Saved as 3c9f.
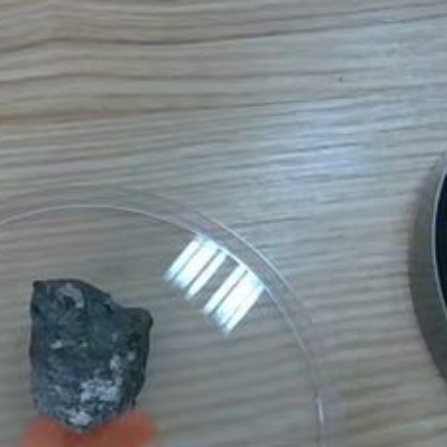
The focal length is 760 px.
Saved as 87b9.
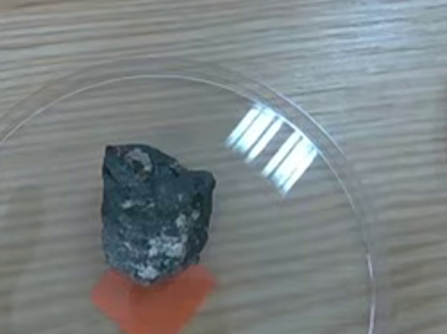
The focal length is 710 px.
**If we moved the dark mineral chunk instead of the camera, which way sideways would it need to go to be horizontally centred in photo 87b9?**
Right

